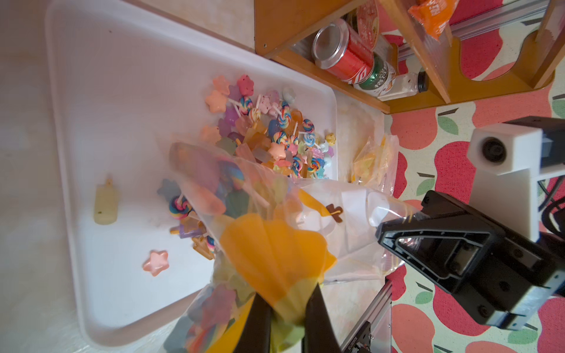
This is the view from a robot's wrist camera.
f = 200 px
(1) From the camera's point of view, which is nearer: the surface at <207, 33> or the surface at <323, 74>?
Solution: the surface at <207, 33>
(2) closest to cam between the surface at <166, 273> and the surface at <245, 55>?
Solution: the surface at <166, 273>
(3) Please tell me the depth of the surface at <382, 71> as seen from the camera.
Solution: approximately 37.7 centimeters
(4) Which is further into the scene, the surface at <105, 79> or the surface at <262, 67>?
Solution: the surface at <262, 67>
(5) Quick check: how far is the surface at <166, 273> from the surface at <323, 74>?
Solution: approximately 34.8 centimeters
(6) Give me the direct distance from the surface at <262, 67> to the surface at <105, 79>.
Solution: approximately 17.4 centimeters
